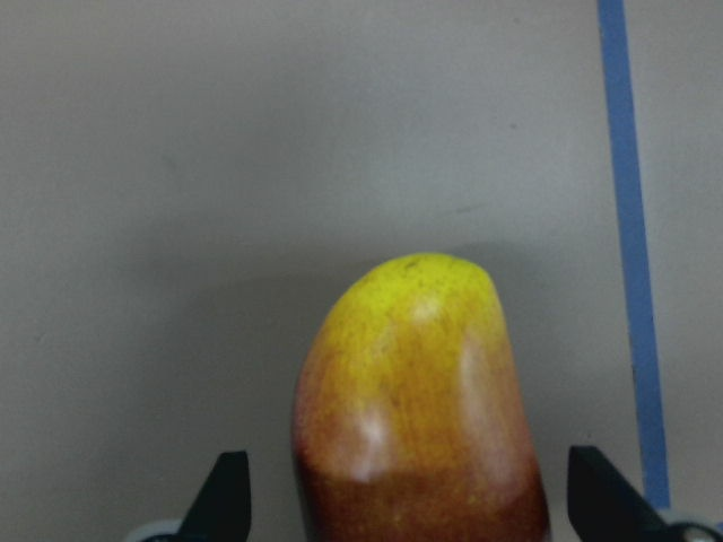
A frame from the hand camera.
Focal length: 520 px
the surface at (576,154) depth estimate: 17.2 centimetres
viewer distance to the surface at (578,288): 17.4 centimetres
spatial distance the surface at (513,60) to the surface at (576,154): 3.7 centimetres
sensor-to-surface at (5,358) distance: 14.9 centimetres
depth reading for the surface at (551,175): 17.1 centimetres
